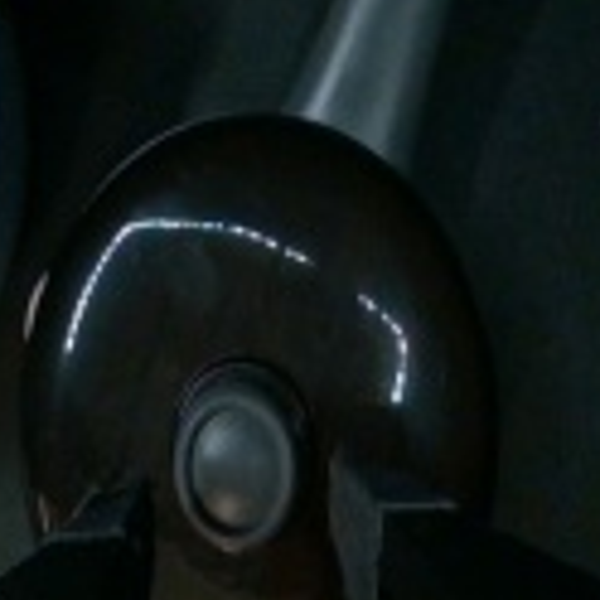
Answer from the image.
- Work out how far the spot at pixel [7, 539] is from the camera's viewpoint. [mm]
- 222 mm
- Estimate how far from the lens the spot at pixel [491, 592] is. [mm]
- 92 mm
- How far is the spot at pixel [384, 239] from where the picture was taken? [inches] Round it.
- 6 in
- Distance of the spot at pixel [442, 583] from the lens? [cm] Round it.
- 10 cm
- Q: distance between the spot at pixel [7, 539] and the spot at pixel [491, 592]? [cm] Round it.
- 18 cm
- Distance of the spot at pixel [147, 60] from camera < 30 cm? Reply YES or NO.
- YES
